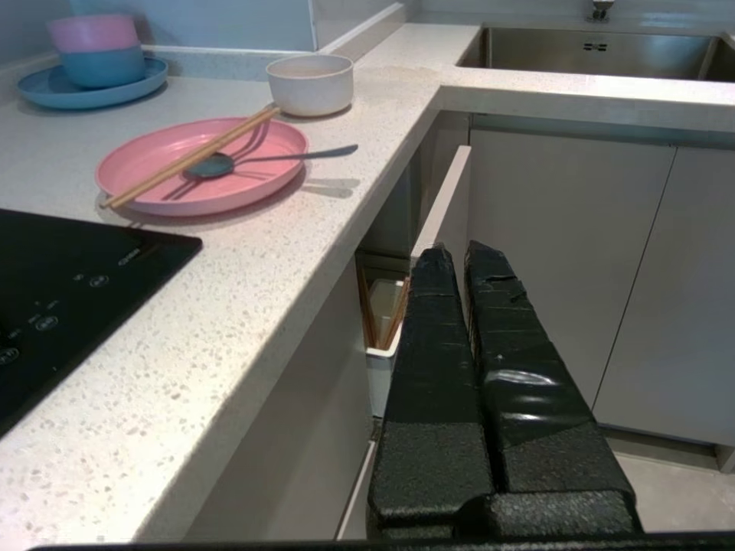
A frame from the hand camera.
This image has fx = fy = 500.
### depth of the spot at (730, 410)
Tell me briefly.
0.961 m from the camera.

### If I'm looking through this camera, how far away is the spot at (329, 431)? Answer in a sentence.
It's roughly 0.542 m from the lens.

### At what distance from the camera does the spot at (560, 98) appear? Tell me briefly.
Somewhere near 0.705 m.

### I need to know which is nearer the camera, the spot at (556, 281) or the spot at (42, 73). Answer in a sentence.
The spot at (42, 73) sits closer.

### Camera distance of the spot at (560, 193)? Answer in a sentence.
It's roughly 0.812 m from the lens.

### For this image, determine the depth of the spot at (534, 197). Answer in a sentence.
It's 0.831 m away.

